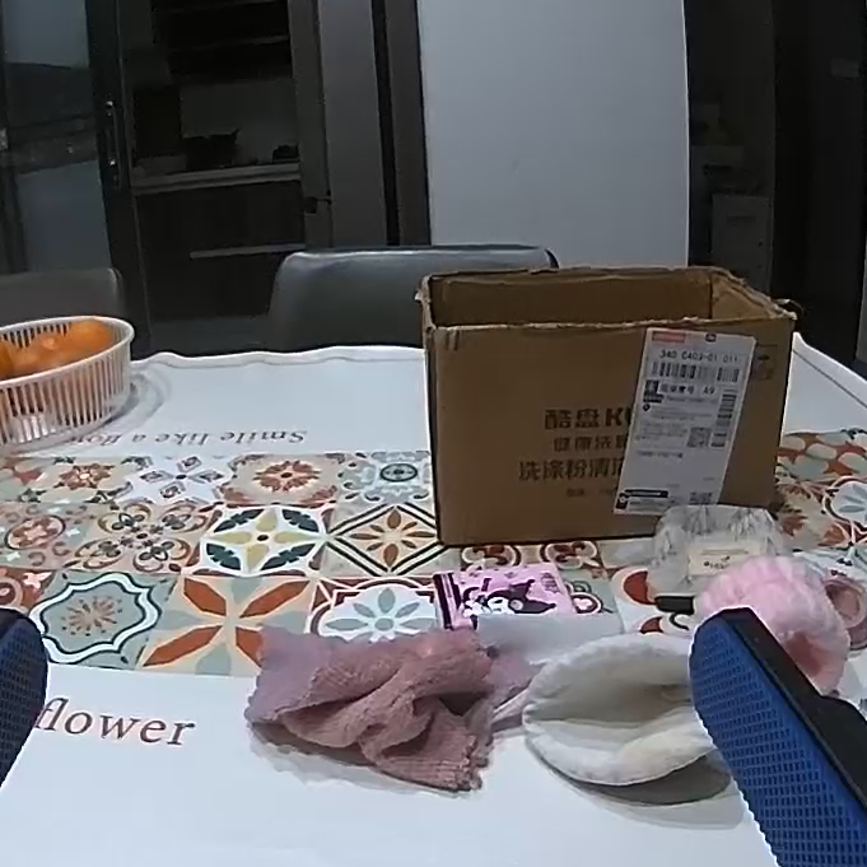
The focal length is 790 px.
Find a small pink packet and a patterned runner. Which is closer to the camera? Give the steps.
Small pink packet: pixel (472, 592), depth ~ 41.2 cm
Patterned runner: pixel (139, 563), depth ~ 51.2 cm
Depths: 41.2 < 51.2
Answer: small pink packet
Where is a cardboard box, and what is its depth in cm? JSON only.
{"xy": [528, 357], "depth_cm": 45.3}
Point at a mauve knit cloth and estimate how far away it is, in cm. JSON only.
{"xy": [409, 702], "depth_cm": 31.4}
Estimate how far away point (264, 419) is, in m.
0.747
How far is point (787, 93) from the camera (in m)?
3.146
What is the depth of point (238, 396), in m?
0.813
